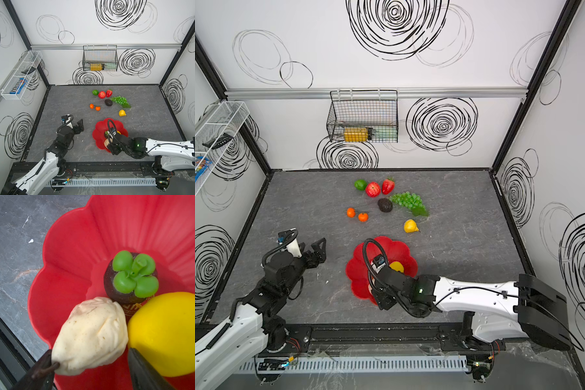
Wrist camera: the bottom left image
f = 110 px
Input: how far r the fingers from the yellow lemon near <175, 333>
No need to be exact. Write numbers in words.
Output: three inches
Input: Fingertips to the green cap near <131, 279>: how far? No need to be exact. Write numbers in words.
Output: three inches
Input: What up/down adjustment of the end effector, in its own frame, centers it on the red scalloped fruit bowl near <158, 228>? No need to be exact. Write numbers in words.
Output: up: four inches
